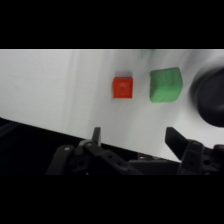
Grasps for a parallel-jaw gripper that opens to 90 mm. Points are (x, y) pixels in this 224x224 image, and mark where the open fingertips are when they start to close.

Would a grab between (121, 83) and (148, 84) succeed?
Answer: No

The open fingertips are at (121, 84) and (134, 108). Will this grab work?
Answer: No

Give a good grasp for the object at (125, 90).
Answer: [[110, 87], [136, 87]]

